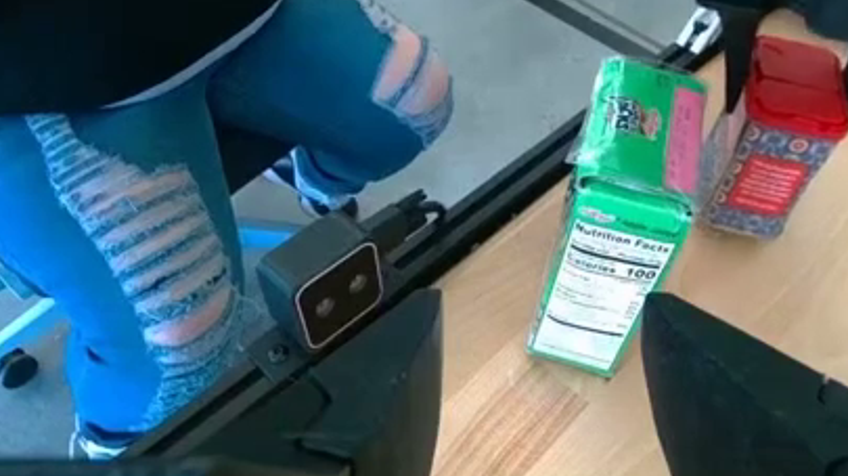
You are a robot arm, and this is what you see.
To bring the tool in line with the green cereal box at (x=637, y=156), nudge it right.
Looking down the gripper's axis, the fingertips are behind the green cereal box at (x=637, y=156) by 13.0 centimeters.
